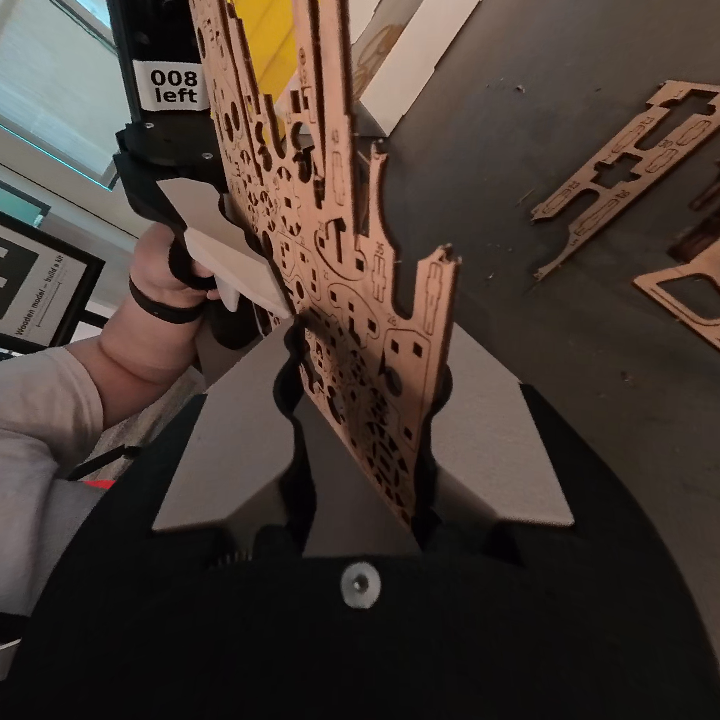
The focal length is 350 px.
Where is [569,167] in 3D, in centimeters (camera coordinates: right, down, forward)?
(9.0, -8.2, 14.2)

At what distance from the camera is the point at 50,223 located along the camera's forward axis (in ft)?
6.491

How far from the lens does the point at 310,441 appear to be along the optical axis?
189 mm

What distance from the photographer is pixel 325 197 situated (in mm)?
97

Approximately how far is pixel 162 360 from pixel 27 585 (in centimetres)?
19.9

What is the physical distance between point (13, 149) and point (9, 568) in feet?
9.048

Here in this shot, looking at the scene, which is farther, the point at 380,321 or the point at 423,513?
the point at 423,513

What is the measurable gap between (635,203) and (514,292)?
0.050 metres

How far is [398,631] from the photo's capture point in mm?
47

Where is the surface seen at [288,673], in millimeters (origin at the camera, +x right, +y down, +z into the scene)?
(-9, 38, 44)

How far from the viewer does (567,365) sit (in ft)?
0.386

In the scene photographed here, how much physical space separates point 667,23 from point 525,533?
20.8cm

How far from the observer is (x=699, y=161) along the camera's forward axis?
0.363 feet

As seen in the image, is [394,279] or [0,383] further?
[0,383]

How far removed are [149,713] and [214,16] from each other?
7.35 inches

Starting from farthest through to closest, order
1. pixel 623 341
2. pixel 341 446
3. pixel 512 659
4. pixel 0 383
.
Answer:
pixel 0 383 > pixel 341 446 > pixel 623 341 > pixel 512 659

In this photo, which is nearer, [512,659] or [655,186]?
[512,659]

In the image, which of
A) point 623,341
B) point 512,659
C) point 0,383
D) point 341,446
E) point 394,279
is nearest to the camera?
point 512,659

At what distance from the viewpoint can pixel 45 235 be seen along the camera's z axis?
674 mm

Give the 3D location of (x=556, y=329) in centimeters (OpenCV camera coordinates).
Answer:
(7.2, -1.1, 12.4)

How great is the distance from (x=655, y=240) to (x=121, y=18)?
244 mm

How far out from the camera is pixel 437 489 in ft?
0.236

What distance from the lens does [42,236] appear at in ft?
2.196
